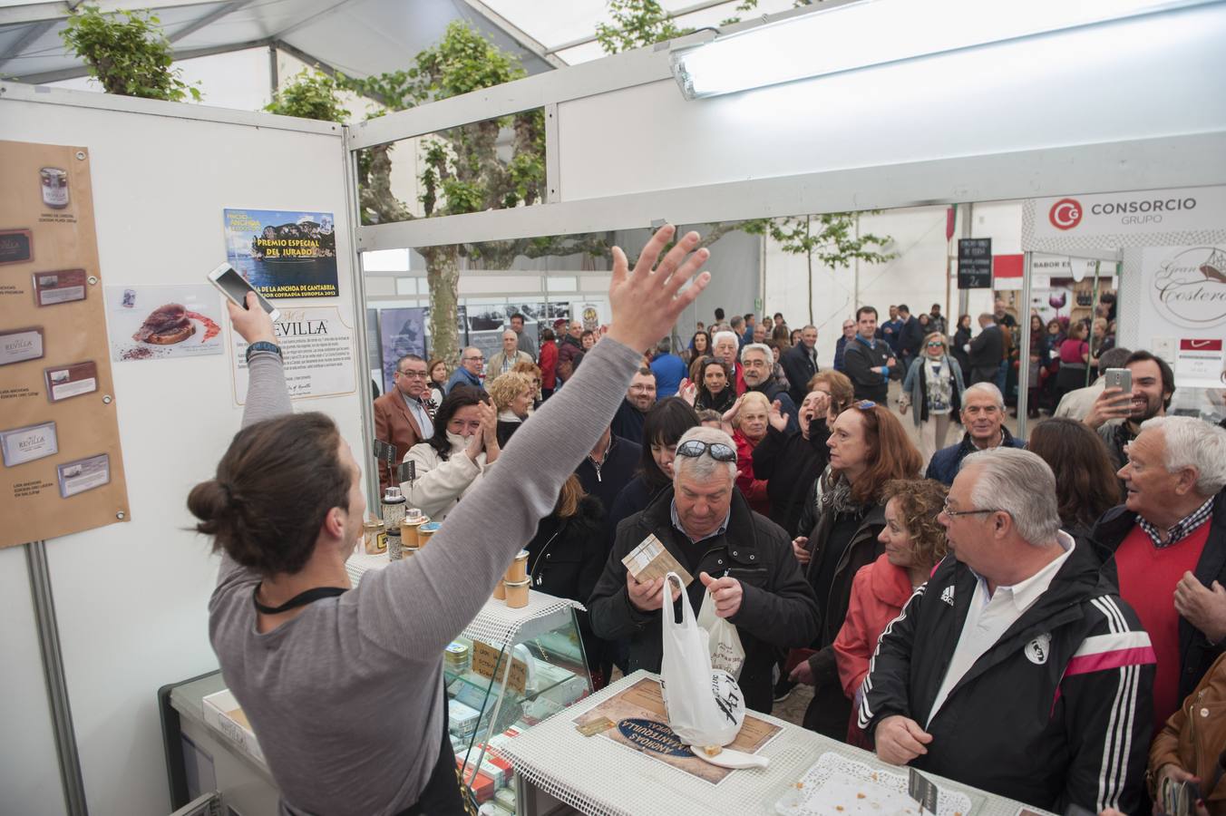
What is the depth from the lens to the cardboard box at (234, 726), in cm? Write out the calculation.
Edge pixels: (220, 690), (261, 764)
Actual size across the view ≈ 30.8 cm
Size in pixels = √((261 - 220)² + (764 - 690)²) = 85 px
Focal length ≈ 750 px
Distance = focal length × actual size / size in pixels = 750 × 30.8 / 85 = 271.8 cm
